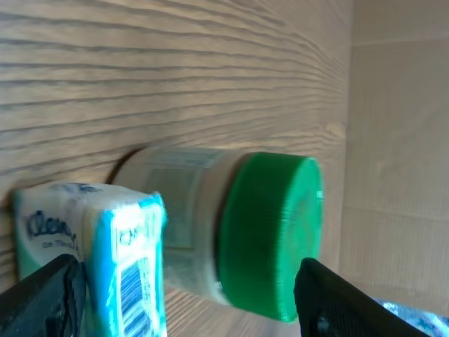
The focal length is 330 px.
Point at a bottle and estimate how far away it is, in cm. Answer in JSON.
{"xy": [243, 196], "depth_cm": 11.5}
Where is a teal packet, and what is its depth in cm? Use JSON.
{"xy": [97, 222], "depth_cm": 9.1}
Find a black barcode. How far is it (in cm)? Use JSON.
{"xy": [137, 322], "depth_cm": 9.8}
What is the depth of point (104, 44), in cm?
14.7
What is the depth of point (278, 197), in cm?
11.0
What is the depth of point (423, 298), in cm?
75.2
